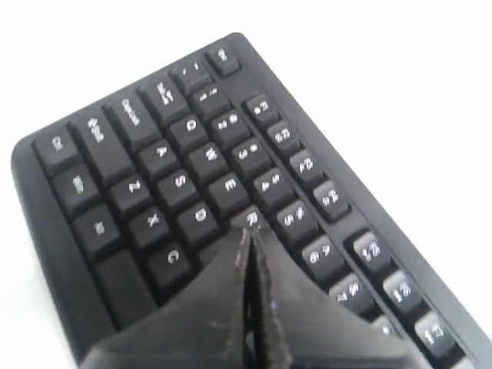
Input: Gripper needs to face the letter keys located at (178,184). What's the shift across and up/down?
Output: 3.2 centimeters left, then 0.6 centimeters up
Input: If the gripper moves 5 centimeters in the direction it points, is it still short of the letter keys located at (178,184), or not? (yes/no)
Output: yes
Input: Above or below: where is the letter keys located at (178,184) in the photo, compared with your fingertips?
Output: above
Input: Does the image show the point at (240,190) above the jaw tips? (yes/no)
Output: yes
